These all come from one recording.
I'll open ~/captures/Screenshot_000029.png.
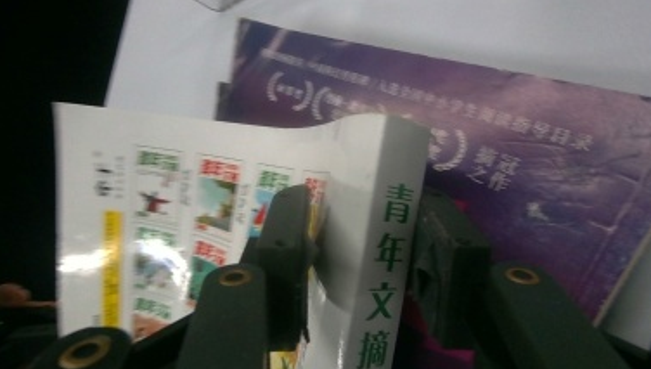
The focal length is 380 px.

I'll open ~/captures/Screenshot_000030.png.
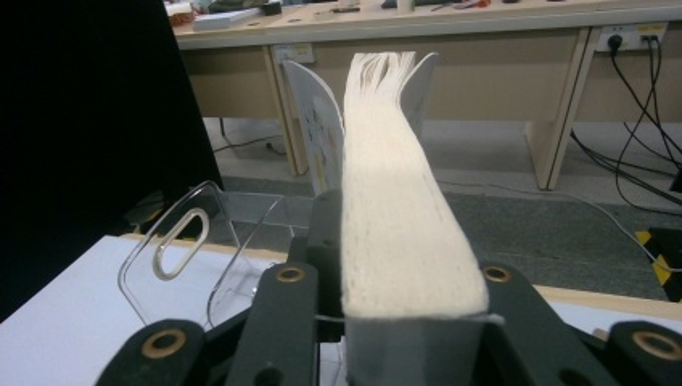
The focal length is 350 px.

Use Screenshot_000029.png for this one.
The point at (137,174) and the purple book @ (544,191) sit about 167 millimetres from each other.
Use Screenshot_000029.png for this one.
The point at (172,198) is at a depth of 173 millimetres.
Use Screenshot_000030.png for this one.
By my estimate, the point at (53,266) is 1251 millimetres from the camera.
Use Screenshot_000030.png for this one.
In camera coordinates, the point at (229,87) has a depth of 1674 millimetres.
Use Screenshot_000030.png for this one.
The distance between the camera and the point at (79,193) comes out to 1314 millimetres.
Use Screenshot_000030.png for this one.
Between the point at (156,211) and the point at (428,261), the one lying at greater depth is the point at (156,211).
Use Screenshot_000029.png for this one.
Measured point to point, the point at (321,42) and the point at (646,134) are 121 millimetres apart.
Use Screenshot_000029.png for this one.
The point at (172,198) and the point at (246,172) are 43 millimetres apart.
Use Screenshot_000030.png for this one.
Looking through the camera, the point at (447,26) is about 1226 millimetres away.
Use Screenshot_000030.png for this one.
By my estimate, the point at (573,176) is 1609 millimetres from the camera.
